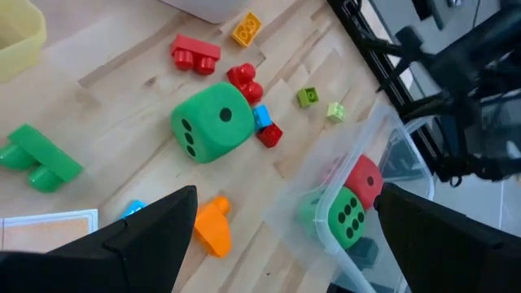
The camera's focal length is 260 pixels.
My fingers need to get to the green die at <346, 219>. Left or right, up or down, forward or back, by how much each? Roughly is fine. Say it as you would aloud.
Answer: Five inches to the right, seven inches down, ten inches forward
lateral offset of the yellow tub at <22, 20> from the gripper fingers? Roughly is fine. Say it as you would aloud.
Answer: Ten inches to the left
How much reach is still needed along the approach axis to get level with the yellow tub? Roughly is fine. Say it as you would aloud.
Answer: Seven inches
